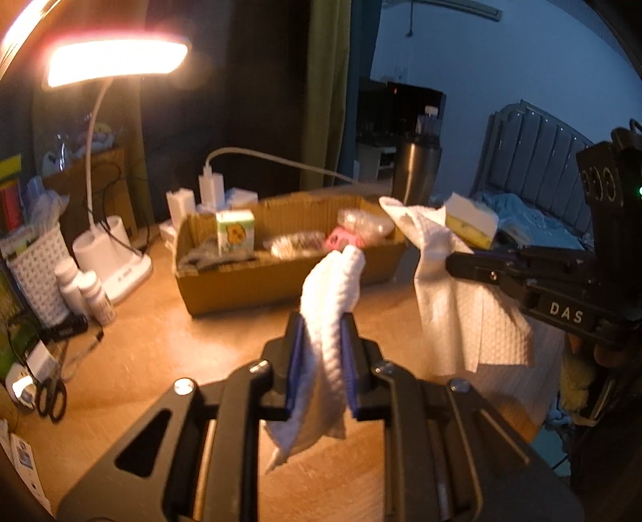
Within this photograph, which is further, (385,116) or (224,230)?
(385,116)

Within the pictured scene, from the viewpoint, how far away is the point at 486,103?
134.4 cm

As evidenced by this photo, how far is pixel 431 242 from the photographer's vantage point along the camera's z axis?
157mm

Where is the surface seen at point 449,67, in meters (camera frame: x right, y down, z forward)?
(1.064, -1.565, 1.328)

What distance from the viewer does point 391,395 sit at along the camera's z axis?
63mm

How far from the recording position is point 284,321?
0.26 m

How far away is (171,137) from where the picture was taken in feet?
1.83

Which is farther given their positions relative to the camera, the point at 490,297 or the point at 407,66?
the point at 407,66

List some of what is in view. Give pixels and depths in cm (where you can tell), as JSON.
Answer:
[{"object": "cardboard box", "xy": [281, 277], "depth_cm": 24.3}, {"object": "white waffle cloth", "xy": [329, 289], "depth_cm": 11.9}, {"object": "wooden table", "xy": [161, 341], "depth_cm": 21.1}, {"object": "white basket", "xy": [37, 269]}, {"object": "lit desk lamp", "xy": [116, 64]}]

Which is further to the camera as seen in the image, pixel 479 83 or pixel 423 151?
pixel 479 83

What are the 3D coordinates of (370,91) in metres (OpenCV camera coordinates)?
(0.335, -1.108, 1.322)

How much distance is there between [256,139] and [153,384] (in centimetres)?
86.2

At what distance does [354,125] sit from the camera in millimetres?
1012

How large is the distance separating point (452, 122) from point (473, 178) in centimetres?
51.9

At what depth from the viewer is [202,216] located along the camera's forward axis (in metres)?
0.30

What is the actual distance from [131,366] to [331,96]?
100.2 centimetres

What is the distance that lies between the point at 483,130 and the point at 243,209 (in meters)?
2.12

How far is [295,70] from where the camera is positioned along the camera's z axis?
2.532 feet
